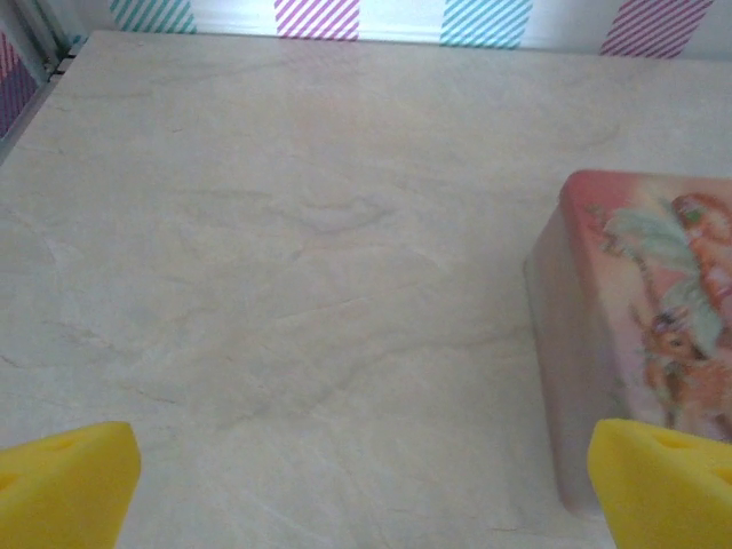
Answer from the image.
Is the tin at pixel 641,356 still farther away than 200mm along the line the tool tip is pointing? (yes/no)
no
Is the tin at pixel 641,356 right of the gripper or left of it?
It's right for the tin at pixel 641,356.
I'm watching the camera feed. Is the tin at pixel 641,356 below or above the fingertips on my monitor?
In the picture, the tin at pixel 641,356 is above the fingertips.
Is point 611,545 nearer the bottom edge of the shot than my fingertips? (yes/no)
Yes.
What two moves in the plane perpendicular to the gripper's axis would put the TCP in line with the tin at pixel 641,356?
The gripper should go 124mm right and 46mm down.
